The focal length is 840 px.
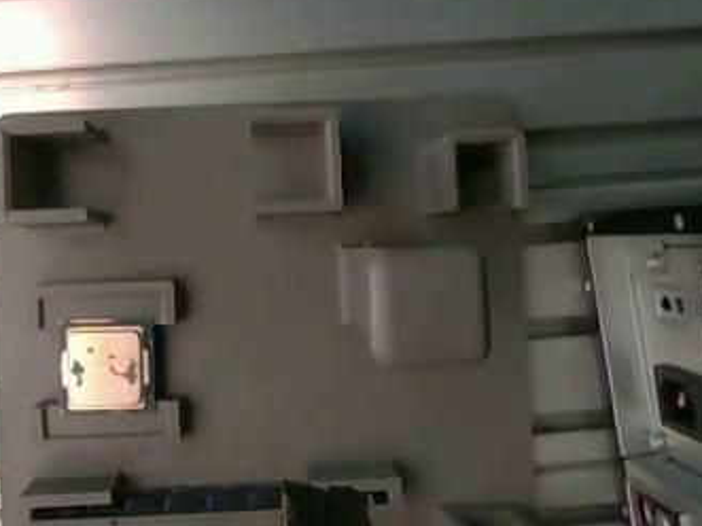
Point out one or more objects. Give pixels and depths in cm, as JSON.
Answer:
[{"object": "grey fixture plate", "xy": [234, 255], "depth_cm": 34.2}, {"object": "cpu", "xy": [107, 367], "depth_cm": 32.4}]

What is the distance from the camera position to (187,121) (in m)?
0.34

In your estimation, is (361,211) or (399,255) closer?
(399,255)

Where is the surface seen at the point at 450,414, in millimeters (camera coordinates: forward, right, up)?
(356, 40, -62)

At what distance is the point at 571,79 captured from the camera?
14.25 inches

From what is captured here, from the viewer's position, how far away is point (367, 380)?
35.1 cm

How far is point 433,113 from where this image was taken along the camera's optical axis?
0.35 m

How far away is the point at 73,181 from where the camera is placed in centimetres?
33.3

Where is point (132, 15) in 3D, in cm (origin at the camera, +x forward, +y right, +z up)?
(34.0, -9.2, 10.4)

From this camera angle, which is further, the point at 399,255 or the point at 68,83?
the point at 68,83

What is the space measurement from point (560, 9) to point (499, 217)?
0.308ft

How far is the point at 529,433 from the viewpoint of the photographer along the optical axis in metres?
0.36

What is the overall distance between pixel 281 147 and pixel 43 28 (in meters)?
0.11

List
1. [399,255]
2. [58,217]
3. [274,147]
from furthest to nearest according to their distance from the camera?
[274,147]
[58,217]
[399,255]

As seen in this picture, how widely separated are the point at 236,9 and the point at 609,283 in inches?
7.57

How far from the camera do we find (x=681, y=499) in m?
0.31

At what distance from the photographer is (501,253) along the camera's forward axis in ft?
1.17

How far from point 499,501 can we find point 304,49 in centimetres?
20.4
